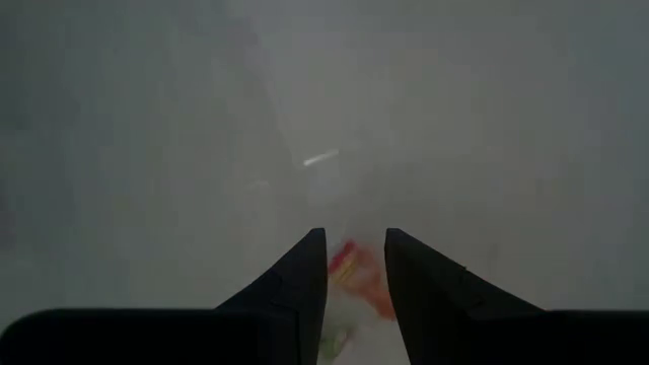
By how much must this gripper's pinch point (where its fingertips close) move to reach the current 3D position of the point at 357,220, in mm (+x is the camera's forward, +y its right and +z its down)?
(71, 6, 2)

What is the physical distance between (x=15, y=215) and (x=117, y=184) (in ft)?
0.273

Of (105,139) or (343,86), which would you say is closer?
(343,86)

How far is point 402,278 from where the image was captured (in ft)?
0.282

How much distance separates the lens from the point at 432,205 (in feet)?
0.565

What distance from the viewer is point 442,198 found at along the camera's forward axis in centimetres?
17.1

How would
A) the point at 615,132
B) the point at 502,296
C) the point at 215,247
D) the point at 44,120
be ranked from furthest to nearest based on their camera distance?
the point at 44,120 > the point at 215,247 > the point at 615,132 > the point at 502,296

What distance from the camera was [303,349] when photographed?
0.061 metres

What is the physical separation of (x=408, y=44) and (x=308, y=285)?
153mm

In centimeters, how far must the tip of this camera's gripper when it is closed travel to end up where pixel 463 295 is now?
5.0

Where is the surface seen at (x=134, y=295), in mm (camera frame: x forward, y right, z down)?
(206, -123, 71)

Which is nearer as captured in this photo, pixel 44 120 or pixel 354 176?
pixel 354 176

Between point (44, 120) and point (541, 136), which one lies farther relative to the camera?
point (44, 120)

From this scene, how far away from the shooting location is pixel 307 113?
18.6cm

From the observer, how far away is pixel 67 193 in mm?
216

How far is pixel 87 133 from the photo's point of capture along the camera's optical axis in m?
0.213

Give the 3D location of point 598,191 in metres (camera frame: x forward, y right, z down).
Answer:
(0.157, 0.131, 0.004)

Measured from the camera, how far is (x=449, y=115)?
0.171 m

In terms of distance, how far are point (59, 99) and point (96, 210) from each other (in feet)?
0.261

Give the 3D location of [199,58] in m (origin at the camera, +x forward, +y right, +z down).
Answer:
(0.199, -0.078, -0.076)

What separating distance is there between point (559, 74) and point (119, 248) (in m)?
0.270

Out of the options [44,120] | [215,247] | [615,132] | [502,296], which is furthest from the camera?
[44,120]

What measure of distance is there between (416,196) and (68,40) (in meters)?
0.246

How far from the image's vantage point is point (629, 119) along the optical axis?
15.5 cm

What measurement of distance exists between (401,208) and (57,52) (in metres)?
0.247

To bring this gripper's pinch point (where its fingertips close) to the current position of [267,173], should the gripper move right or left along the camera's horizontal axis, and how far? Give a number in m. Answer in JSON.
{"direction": "left", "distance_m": 0.046}

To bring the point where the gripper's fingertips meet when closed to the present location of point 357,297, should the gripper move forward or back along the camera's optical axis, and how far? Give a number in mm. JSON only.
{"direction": "forward", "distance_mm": 70}
